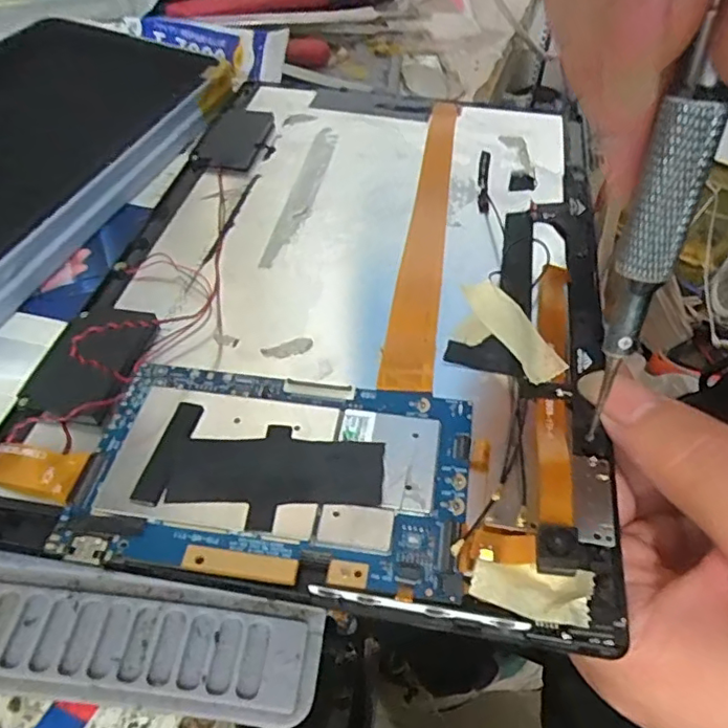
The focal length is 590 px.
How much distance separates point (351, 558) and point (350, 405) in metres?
0.044

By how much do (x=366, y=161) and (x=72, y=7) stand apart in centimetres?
20.3

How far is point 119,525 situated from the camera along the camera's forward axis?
0.134 meters

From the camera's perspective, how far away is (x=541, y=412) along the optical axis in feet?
0.519

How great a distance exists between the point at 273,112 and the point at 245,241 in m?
0.089

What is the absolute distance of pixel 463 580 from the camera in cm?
12.5

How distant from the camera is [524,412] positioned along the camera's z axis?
0.158 m

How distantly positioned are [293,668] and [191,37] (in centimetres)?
30.4

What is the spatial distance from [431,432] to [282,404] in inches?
1.57

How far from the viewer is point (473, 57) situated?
35.3 cm

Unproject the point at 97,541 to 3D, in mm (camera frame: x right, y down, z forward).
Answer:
(-60, 40, 132)

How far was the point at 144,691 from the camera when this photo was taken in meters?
0.124

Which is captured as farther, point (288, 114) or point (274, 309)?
point (288, 114)

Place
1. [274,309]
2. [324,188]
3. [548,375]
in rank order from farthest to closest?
[324,188]
[274,309]
[548,375]

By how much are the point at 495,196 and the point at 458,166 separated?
0.075 ft

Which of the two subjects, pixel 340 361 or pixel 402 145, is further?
pixel 402 145

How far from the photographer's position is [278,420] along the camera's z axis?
0.502ft

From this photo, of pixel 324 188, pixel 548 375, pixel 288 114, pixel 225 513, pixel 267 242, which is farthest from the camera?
pixel 288 114

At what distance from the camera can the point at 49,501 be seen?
14.0 cm

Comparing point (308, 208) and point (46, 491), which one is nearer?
point (46, 491)

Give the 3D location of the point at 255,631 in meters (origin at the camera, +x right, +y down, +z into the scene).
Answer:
(-0.026, 0.064, 0.136)

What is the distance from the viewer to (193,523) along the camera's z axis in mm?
135

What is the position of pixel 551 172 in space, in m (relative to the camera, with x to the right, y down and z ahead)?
(0.075, -0.075, 0.243)
